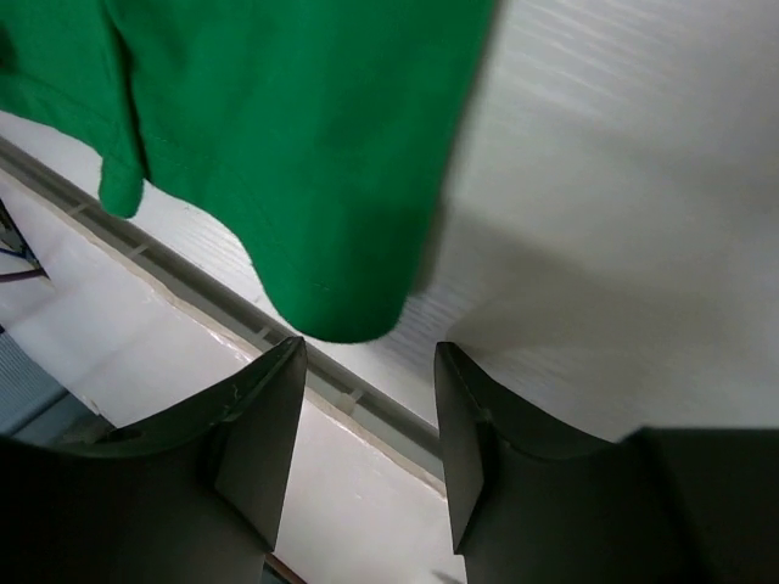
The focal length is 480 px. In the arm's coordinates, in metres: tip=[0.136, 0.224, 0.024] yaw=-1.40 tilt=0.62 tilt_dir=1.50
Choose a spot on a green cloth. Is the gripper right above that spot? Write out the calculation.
Green cloth: at (330, 242)
Where the gripper would land: (377, 344)
Gap right in the image: about -0.013 m
Gap up in the image: about 0.037 m
Image right, in the arm's axes = (cos(yaw), sin(yaw)) = (cos(-1.40), sin(-1.40)) = (0.170, -0.985)
Image up, in the arm's axes = (-sin(yaw), cos(yaw)) = (0.985, 0.170)
Move = gap right * image right + gap up * image up = -0.013 * (0.170, -0.985) + 0.037 * (0.985, 0.170) = (0.034, 0.019) m
Goal = tip + move = (0.136, 0.224) + (0.034, 0.019) = (0.170, 0.243) m
Length of the move = sqrt(0.034^2 + 0.019^2) = 0.039 m
Lined up (within 0.02 m)? 0.039 >= 0.02, so no
